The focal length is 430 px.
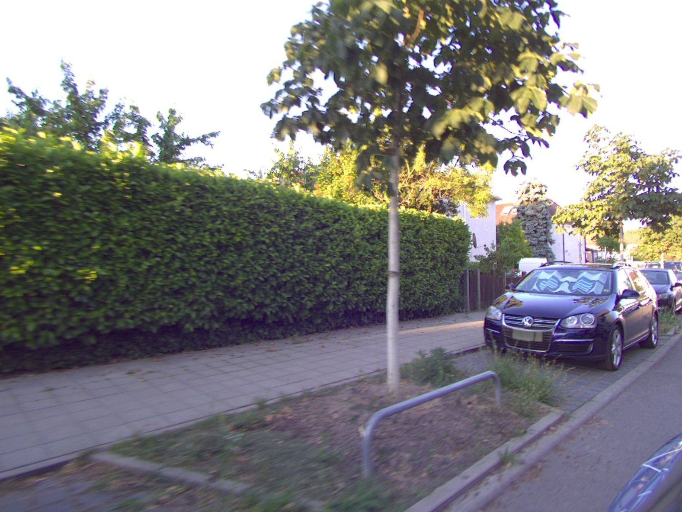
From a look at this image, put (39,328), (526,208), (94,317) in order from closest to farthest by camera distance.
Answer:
(39,328) → (94,317) → (526,208)

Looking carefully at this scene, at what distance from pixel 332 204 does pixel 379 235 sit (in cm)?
157

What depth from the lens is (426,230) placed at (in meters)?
10.2

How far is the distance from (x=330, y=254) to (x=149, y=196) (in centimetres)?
345

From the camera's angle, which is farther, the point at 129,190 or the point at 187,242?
the point at 187,242

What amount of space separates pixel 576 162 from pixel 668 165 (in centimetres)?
185

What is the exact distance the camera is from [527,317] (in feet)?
20.4

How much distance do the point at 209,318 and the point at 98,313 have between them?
1728 millimetres

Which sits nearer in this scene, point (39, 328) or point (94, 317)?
point (39, 328)

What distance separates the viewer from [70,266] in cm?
484

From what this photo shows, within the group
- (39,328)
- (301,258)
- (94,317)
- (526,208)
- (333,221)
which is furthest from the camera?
(526,208)

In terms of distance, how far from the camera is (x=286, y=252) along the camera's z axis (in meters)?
7.17

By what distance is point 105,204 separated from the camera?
515 centimetres

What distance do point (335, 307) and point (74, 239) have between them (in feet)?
15.4

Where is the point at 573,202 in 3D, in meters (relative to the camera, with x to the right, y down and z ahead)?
(6.02, -1.35, 11.63)

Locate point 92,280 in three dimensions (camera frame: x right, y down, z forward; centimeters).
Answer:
(-304, 29, 506)

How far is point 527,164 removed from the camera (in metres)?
4.34

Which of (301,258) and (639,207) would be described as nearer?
(301,258)

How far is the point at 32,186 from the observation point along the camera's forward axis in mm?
4554

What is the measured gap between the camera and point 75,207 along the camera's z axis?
4.86m

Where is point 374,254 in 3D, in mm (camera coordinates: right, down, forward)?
(683, -39, 8926)

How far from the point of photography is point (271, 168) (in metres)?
15.6

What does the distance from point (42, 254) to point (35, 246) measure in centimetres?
12
